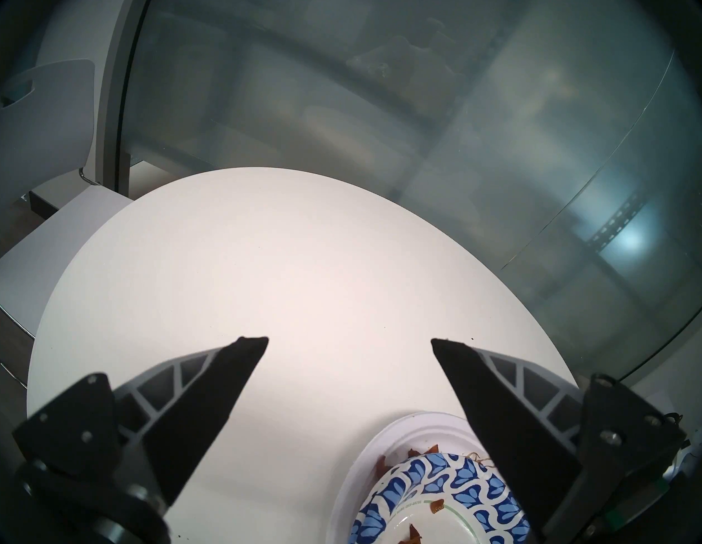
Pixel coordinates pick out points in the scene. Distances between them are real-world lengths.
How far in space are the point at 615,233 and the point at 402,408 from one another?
1.01 m

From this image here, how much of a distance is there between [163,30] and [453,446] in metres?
1.07

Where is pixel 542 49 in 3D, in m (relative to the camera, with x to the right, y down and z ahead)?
(0.472, -0.548, 0.522)

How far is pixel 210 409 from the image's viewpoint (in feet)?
0.25

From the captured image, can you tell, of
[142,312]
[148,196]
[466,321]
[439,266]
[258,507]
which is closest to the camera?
[258,507]

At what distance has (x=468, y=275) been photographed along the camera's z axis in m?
0.61

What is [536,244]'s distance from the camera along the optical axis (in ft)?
2.80

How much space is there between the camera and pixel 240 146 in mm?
773

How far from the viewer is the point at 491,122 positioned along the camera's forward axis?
2.173 ft

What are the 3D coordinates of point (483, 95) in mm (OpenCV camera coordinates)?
(338, -450, 624)

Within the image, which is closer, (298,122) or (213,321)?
(213,321)

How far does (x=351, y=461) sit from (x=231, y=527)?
0.11 metres

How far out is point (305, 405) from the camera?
242 mm

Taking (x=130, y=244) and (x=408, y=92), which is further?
(x=408, y=92)

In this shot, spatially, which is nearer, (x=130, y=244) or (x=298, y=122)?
(x=130, y=244)

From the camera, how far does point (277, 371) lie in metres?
0.25

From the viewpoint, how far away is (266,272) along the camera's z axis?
0.34 metres

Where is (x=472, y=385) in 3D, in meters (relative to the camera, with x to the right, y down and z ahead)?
(0.040, 0.037, 0.085)

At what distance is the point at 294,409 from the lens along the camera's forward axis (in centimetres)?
23.5

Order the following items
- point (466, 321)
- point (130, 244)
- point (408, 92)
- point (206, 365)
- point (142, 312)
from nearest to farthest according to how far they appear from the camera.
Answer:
1. point (206, 365)
2. point (142, 312)
3. point (130, 244)
4. point (466, 321)
5. point (408, 92)

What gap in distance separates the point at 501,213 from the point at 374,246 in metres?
0.54

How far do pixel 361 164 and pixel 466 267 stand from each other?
420 millimetres

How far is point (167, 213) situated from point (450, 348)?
37.4cm
